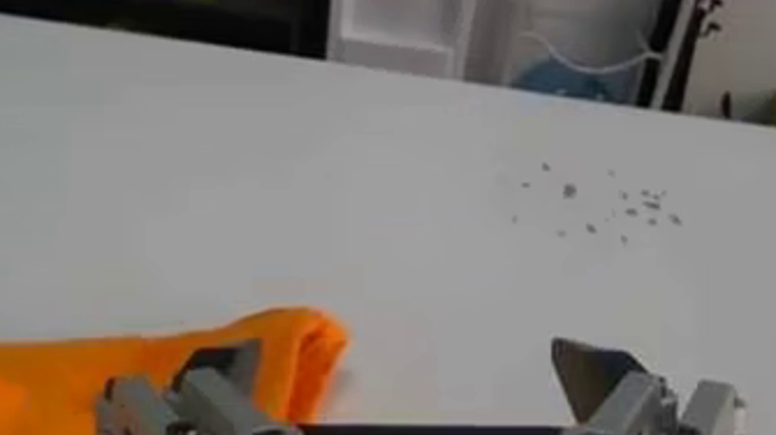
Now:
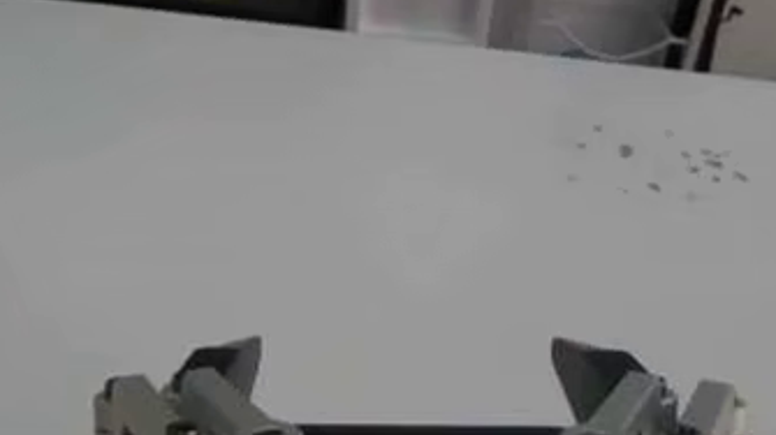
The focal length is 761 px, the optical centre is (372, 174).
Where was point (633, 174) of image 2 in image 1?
[575, 213]
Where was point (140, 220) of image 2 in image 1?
[106, 254]
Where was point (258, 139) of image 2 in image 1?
[223, 172]
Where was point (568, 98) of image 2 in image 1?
[524, 133]
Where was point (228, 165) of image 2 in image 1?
[193, 198]
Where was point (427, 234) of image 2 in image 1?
[376, 272]
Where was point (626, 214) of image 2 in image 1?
[566, 254]
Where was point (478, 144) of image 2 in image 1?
[433, 180]
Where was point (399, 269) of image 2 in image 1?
[347, 307]
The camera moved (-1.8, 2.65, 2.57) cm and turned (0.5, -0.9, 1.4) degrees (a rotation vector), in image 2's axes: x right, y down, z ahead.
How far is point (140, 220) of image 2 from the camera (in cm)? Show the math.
In image 1: (106, 254)
Lens distortion: small
Corrected for the turn = (106, 254) rotated by (-0.5, 0.9, -1.4) degrees = (121, 267)
Disparity in y = 267 − 220 = 47 px
Pixels from centre = 267 − 174 = 93 px
Depth = (focal length × move down − pixels from centre × move ahead) / disparity = (761 × 2.65 − 93 × 2.57) / 47 = (2016.65 − 239.01) / 47 = 1777.64 / 47 = 37.8 cm
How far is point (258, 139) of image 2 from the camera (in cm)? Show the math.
In image 1: (223, 172)
Lens distortion: small
Corrected for the turn = (223, 172) rotated by (-0.5, 0.9, -1.4) degrees = (235, 182)
Disparity in y = 182 − 139 = 43 px
Pixels from centre = 182 − 174 = 8 px
Depth = (focal length × move down − pixels from centre × move ahead) / disparity = (761 × 2.65 − 8 × 2.57) / 43 = (2016.65 − 20.56) / 43 = 1996.09 / 43 = 46.4 cm
